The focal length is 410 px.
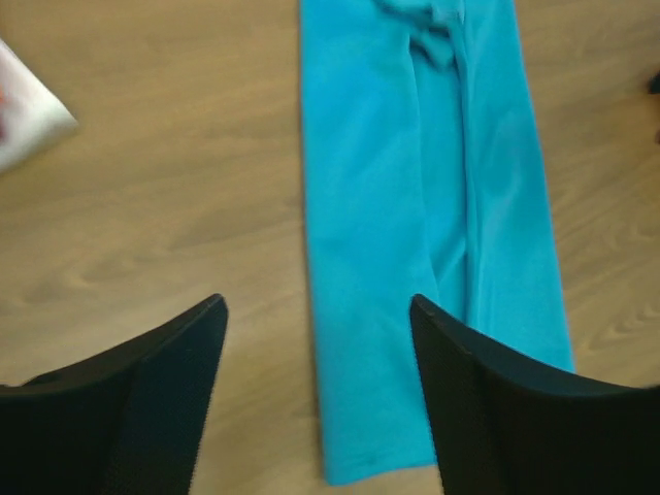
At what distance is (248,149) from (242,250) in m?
0.084

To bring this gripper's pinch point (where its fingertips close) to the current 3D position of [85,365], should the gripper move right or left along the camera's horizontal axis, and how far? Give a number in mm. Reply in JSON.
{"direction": "left", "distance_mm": 46}

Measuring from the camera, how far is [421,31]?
374 mm

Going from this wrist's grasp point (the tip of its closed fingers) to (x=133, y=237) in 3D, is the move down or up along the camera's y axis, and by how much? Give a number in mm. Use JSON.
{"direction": "up", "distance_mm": 29}

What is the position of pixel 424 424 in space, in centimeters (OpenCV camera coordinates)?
(6.7, 12.6, 29.3)

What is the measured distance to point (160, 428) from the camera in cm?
9.5

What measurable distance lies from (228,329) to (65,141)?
0.182m

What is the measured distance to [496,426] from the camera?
0.072 meters

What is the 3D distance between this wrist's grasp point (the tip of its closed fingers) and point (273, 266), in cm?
16.0

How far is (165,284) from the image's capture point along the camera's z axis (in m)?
0.284

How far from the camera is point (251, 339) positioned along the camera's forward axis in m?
0.288

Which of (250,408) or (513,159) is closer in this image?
(250,408)

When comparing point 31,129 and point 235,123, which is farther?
point 235,123

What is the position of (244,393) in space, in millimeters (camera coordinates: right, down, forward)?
(-61, 97, 278)

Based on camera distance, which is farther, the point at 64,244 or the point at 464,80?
the point at 464,80

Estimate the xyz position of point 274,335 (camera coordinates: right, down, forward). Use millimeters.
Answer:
(-42, 60, 292)

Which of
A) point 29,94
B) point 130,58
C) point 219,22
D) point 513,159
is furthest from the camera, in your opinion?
point 513,159

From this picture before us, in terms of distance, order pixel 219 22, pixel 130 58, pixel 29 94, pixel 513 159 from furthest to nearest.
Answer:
pixel 513 159
pixel 219 22
pixel 130 58
pixel 29 94

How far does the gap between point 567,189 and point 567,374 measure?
0.373 metres

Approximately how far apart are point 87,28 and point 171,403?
34.2cm

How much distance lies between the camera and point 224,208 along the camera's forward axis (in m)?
0.307

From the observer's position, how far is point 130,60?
0.319 metres

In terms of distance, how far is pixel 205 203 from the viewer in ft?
0.999

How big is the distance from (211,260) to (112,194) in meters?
0.086

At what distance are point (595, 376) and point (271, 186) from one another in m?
0.320

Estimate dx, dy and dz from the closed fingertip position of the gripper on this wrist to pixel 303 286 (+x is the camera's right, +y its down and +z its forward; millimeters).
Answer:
(-16, 7, 157)

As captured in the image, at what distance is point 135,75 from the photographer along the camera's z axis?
0.317 meters
